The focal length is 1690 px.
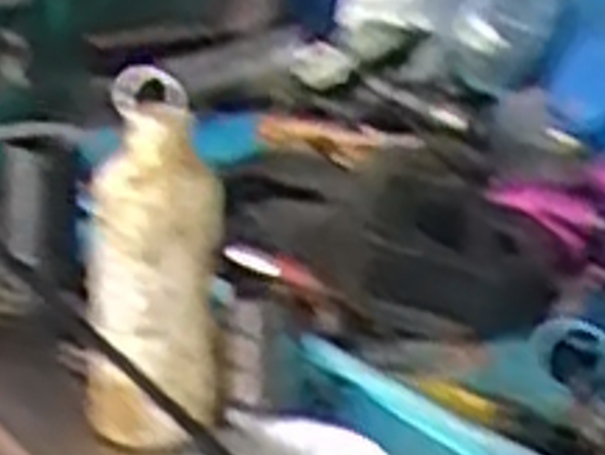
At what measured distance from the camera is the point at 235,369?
2.018 feet

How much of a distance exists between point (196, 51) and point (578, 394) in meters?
0.405

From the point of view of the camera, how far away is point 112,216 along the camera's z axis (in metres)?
0.576

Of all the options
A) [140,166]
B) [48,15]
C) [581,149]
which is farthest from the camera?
[48,15]

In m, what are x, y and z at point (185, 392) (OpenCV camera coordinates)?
(-0.041, 0.058, 0.600)

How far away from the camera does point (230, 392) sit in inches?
24.18

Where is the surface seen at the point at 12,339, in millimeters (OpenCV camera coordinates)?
(-112, 43, 664)

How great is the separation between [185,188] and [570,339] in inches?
6.75

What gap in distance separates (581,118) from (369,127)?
12.1cm

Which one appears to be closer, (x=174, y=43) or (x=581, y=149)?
(x=581, y=149)

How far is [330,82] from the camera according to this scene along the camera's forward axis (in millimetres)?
857

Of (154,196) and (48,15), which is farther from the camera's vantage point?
(48,15)

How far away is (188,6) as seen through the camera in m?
1.096

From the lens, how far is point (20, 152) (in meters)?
0.700

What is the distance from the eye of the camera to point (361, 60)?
0.866m

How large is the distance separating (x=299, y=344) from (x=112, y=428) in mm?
84

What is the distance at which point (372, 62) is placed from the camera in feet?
2.850

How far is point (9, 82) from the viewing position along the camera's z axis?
0.935 meters

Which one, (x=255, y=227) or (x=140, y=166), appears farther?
(x=255, y=227)

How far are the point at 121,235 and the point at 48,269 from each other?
0.140 meters

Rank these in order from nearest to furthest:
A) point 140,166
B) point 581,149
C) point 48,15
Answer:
point 140,166, point 581,149, point 48,15

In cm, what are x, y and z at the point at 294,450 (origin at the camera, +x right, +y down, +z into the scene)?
(-0.2, 6.6, 50.3)

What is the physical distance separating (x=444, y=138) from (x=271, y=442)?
35.5cm
